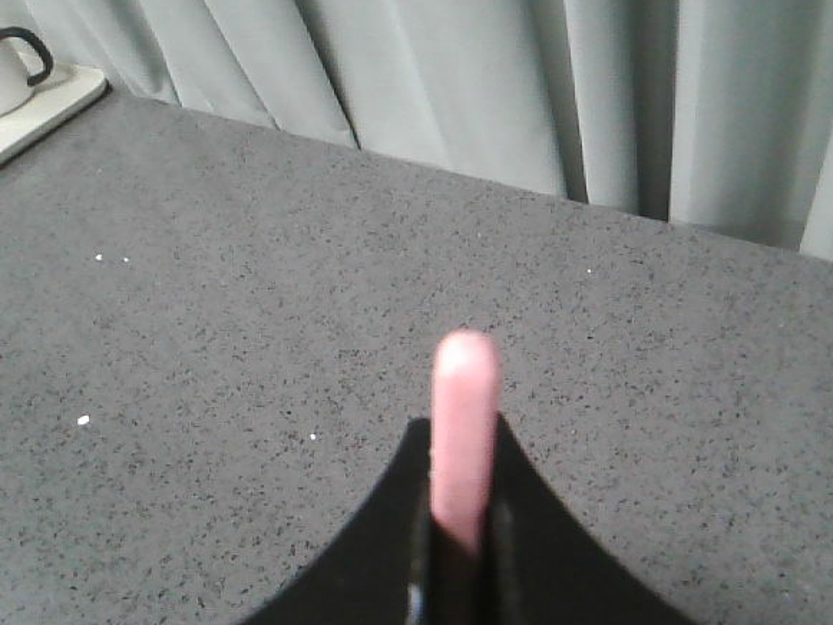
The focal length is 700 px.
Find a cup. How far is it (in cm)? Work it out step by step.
Pixel: (20, 88)
Edges: (26, 29), (26, 99)
Size in pixels = 99 − 29 = 70 px
Real size ≈ 7.5 cm
Distance from the camera = focal length × real size / size in pixels = 700 × 7.5 / 70 = 75.0 cm
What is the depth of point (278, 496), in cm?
39.0
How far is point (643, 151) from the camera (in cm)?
49.3
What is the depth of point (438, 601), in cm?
8.6
